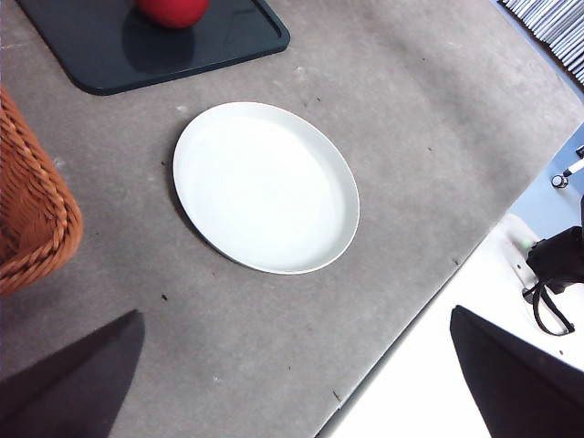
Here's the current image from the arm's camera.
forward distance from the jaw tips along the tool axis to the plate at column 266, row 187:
0.285 metres.
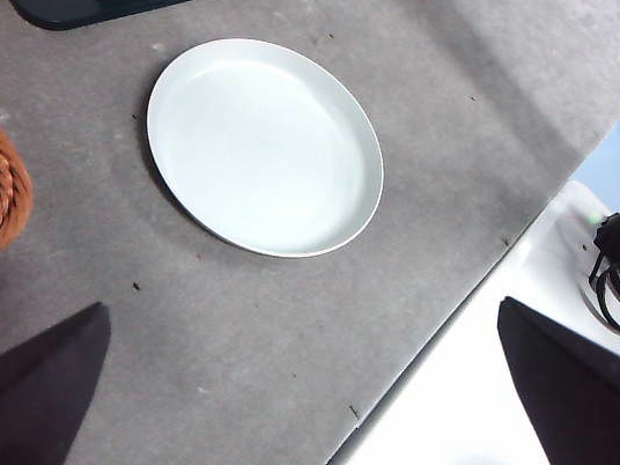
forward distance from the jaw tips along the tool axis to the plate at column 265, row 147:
0.285 metres.
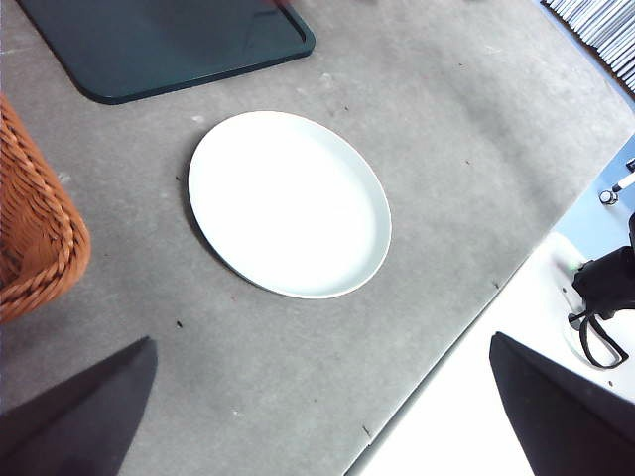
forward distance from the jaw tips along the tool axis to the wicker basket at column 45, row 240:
0.139 metres.
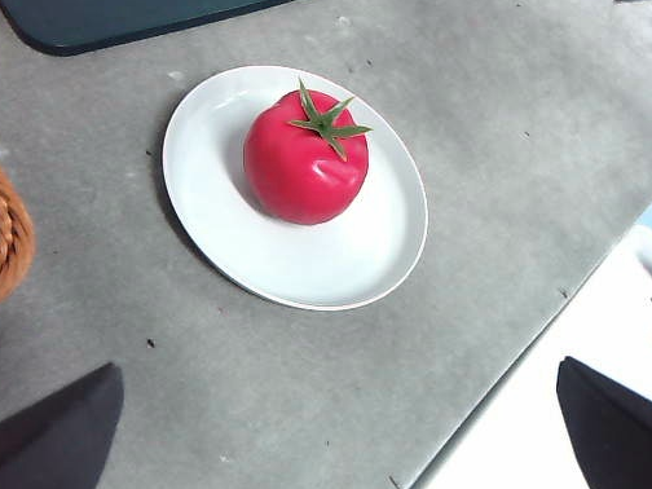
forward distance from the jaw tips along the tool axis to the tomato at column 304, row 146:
0.236 metres.
